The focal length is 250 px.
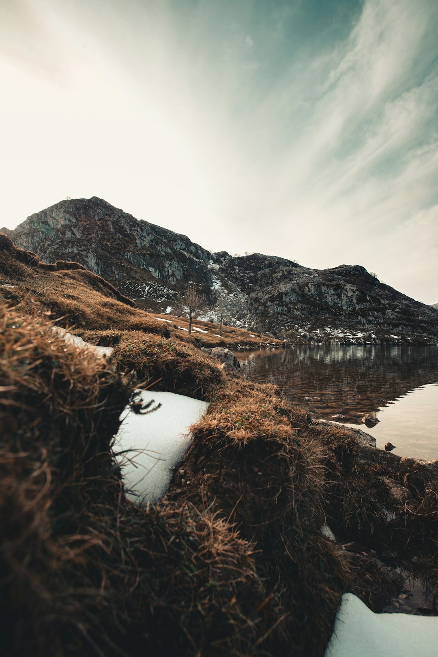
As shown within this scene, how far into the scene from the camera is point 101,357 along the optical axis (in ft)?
9.37

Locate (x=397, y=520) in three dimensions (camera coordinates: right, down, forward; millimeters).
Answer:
(3825, 4103, 5441)

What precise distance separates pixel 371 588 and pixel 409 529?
186cm

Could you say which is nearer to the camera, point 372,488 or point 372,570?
point 372,570

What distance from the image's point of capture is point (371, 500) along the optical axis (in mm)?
5656

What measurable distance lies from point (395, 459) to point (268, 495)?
604cm

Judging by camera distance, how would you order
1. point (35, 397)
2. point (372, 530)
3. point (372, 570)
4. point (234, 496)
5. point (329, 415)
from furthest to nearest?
point (329, 415) → point (372, 530) → point (372, 570) → point (234, 496) → point (35, 397)

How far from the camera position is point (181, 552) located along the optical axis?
2.22 m

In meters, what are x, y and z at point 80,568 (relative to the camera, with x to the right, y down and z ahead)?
(-0.85, 1.47, 1.56)

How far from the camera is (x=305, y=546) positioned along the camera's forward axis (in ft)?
10.4

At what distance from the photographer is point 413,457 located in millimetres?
9727

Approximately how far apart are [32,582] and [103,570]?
77 centimetres

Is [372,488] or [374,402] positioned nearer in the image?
[372,488]

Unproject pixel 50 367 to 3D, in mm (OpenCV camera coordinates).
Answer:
(-1438, 330, 2168)

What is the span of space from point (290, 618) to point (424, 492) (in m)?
6.02

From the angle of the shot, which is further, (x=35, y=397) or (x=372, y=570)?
(x=372, y=570)

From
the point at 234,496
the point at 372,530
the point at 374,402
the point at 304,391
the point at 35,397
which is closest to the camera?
the point at 35,397

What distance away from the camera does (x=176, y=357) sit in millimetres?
6891

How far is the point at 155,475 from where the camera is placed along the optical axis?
346 cm

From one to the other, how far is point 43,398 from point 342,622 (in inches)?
167

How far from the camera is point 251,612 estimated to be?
7.07ft

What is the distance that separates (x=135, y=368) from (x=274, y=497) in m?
4.35

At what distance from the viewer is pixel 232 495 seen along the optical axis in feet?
11.0
